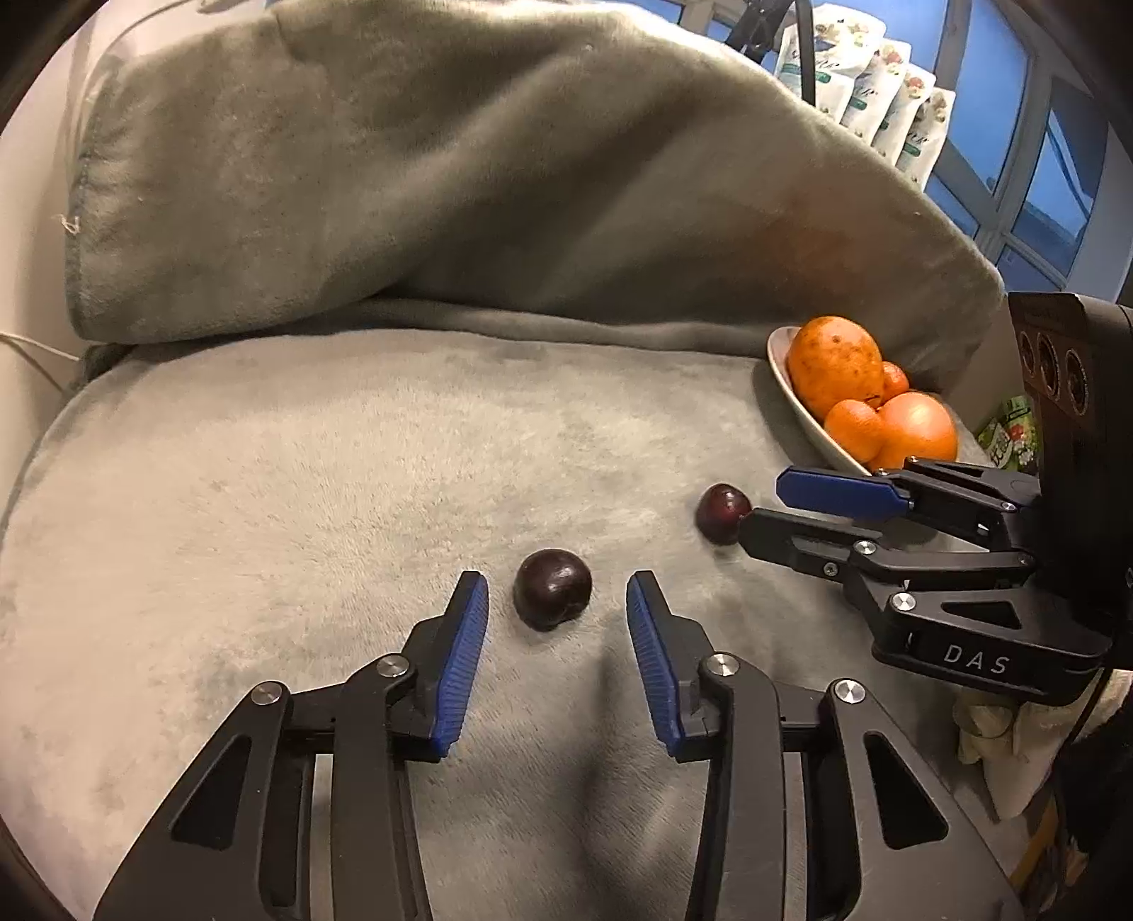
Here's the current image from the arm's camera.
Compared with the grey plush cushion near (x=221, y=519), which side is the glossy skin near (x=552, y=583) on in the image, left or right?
right
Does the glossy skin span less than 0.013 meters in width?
No.
